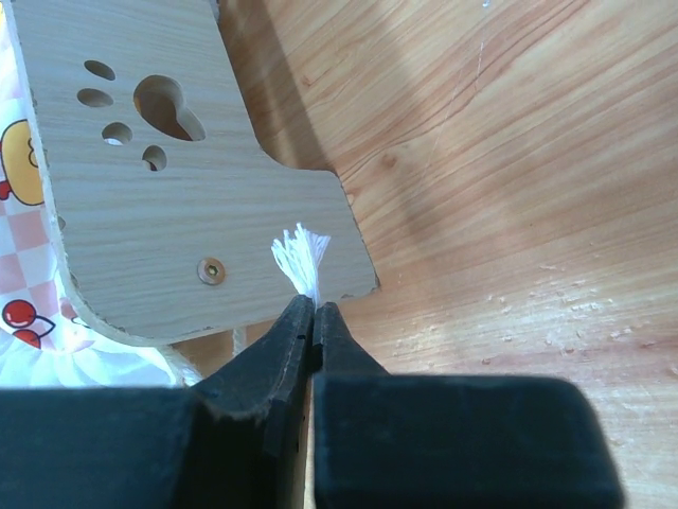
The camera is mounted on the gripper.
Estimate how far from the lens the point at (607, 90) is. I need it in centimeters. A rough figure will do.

roughly 17 cm

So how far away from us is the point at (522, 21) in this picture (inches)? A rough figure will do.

roughly 7 in

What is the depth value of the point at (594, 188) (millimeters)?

roughly 172 mm

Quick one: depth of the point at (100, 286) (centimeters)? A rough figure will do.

roughly 16 cm

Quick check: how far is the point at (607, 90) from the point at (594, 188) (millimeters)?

roughly 36 mm

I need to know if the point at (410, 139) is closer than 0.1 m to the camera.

nope

